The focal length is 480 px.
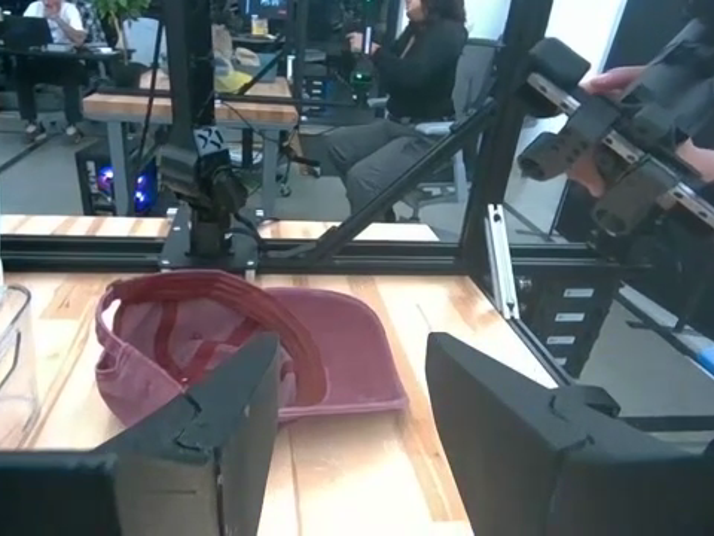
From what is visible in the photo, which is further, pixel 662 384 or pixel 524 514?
pixel 662 384

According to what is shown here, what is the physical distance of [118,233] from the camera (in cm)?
69.6

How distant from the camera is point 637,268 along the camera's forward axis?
75.3 cm

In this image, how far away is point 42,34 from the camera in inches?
129.09

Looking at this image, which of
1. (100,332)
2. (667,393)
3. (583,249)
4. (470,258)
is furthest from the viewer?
(667,393)

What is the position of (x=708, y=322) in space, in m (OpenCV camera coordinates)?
(1.528, 0.238, 2.235)

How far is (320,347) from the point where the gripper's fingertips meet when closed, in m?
0.381

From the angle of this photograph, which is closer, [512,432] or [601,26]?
[512,432]

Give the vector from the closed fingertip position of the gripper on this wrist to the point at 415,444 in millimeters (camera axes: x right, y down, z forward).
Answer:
(49, 130, 303)

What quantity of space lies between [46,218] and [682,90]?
801mm

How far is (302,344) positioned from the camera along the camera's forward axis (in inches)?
18.56

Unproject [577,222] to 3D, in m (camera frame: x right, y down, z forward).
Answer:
(1.238, -0.256, 2.841)

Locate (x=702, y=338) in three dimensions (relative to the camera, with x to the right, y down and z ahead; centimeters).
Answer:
(150.6, 31.0, 223.7)

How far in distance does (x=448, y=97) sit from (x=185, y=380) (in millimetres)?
2196

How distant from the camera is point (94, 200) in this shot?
7.505ft

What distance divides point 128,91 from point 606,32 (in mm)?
2491

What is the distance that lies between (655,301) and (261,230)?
2391 millimetres

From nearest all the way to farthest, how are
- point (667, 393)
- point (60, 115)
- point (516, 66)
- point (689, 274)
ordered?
point (516, 66)
point (667, 393)
point (689, 274)
point (60, 115)

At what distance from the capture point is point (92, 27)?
3374 millimetres

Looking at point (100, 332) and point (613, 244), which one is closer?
point (100, 332)

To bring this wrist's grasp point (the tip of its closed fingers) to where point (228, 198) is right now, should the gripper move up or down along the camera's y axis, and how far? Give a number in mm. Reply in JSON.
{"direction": "up", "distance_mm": 105}

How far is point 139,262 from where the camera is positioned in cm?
61.0

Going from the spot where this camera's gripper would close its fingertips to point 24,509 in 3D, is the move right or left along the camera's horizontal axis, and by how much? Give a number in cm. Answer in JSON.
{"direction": "left", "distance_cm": 2.5}

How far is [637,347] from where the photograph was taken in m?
2.184

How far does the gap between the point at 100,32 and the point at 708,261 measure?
400.4 centimetres

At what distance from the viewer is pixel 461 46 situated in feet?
7.551

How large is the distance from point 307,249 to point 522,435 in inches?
23.73
